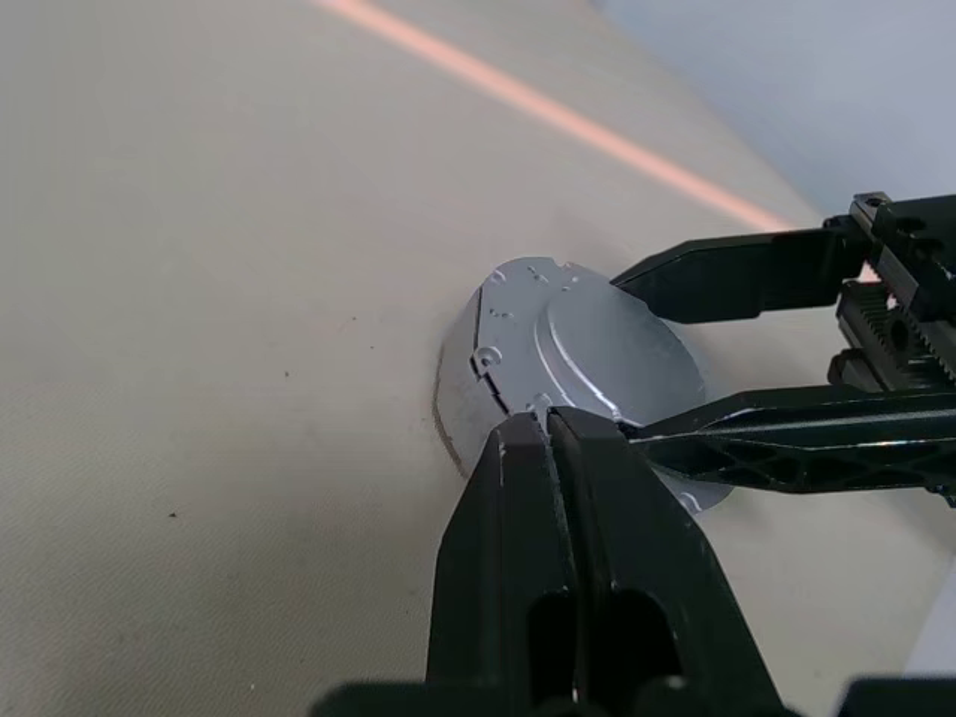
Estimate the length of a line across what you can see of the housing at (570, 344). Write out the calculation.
Actual size ≈ 7.3 cm
Endpoints: (434, 383), (660, 319)
Size in the image = √((660 − 434)² + (383 − 319)²) = 235 px
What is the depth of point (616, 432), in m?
0.083
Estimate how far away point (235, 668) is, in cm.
11.2
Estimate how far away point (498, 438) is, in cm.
8.6
